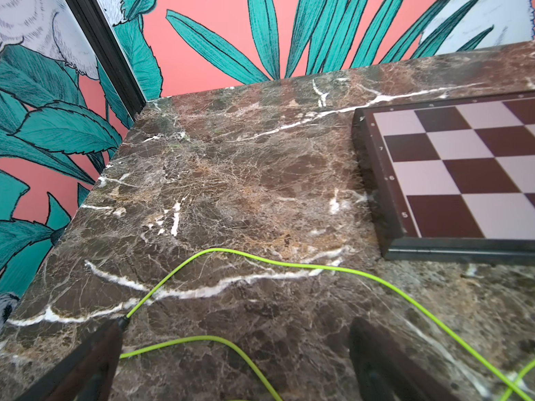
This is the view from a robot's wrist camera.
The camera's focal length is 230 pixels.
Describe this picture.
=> A checkered board with a dark frame and a bright green cord lie on a brown marble-patterned surface, with pink and teal leaf-patterned wallpaper behind.
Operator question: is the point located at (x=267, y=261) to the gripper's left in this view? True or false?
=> false
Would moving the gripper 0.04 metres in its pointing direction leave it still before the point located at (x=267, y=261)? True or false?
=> true
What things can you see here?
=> A checkered board, a green cord, a marble-patterned surface, leafy wallpaper and dark blurry gripper fingers.
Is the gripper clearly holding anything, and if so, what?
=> Possibly the green cord, but it's unclear.
